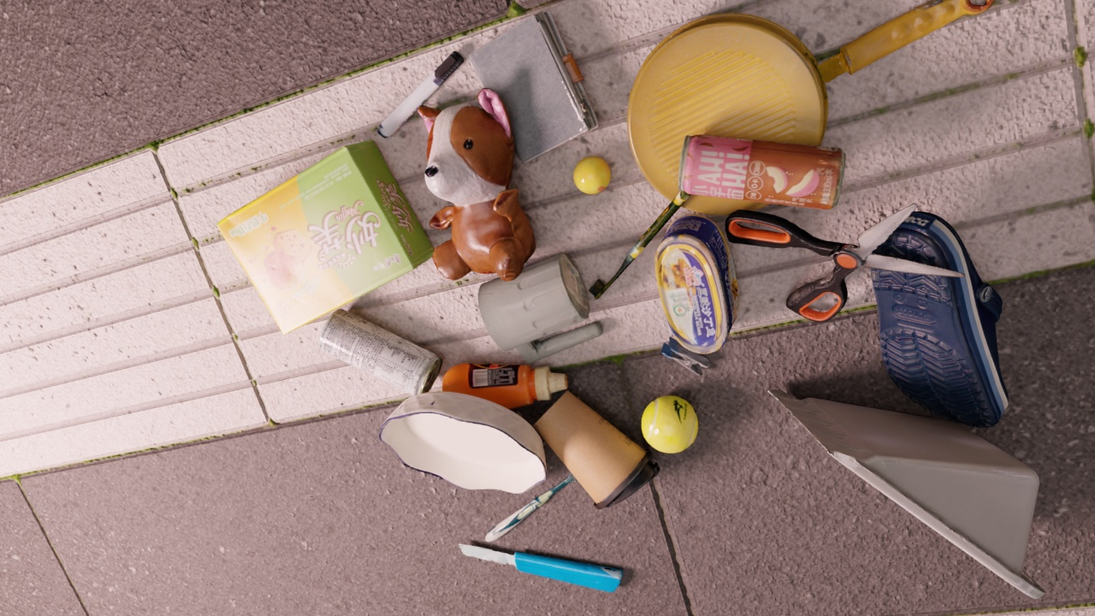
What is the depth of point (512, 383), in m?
0.913
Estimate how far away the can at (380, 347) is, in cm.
97.3
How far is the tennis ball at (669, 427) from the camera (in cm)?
90.5
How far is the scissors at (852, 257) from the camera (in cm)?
76.0
